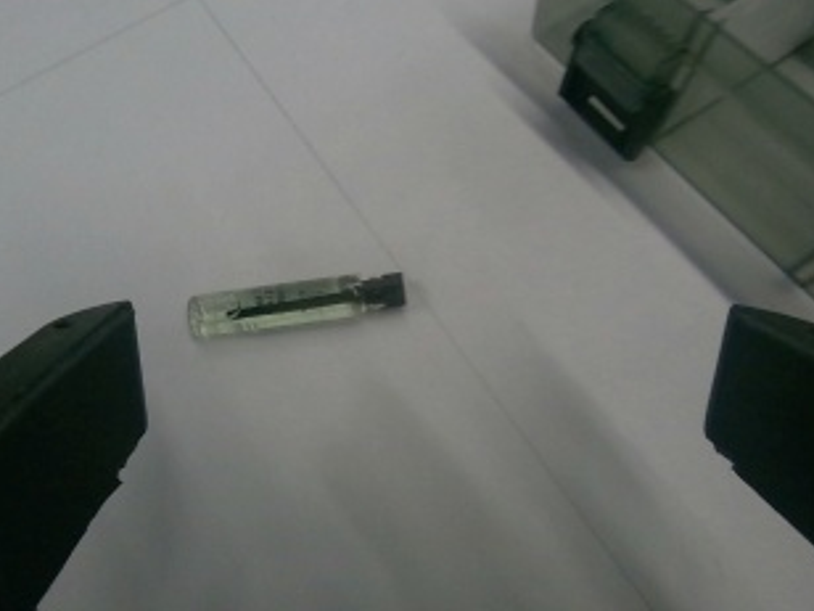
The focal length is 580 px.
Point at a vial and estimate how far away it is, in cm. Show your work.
Pixel: (313, 300)
Endpoints: (188, 318), (403, 289)
Size in the image = sqrt((403 - 188)^2 + (318 - 289)^2) = 217 px
True size: about 5.2 cm
Depth = focal length * true size / size in the image = 580 * 5.2 / 217 = 13.9 cm
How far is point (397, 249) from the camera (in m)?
0.147
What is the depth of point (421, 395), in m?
0.133
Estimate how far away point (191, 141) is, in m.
0.166
